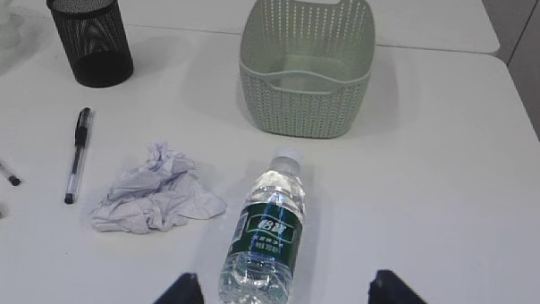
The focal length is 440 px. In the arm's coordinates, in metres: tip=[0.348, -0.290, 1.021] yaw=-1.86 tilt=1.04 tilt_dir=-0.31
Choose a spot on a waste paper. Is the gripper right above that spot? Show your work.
Waste paper: pixel (154, 200)
Spot straight below the gripper: below the image
Offset right in the image: about -0.112 m
Offset up in the image: about 0.194 m
Image right, in the arm's axes = (cos(yaw), sin(yaw)) = (cos(-1.86), sin(-1.86)) = (-0.285, -0.958)
Image up, in the arm's axes = (-sin(yaw), cos(yaw)) = (0.958, -0.285)
Move = offset right * image right + offset up * image up = -0.112 * (-0.285, -0.958) + 0.194 * (0.958, -0.285) = (0.218, 0.052) m
Goal = tip + move = (0.348, -0.290) + (0.218, 0.052) = (0.566, -0.238) m
Length of the move = sqrt(0.218^2 + 0.052^2) = 0.224 m
Lined up (within 0.02 m)? 0.224 >= 0.02, so no
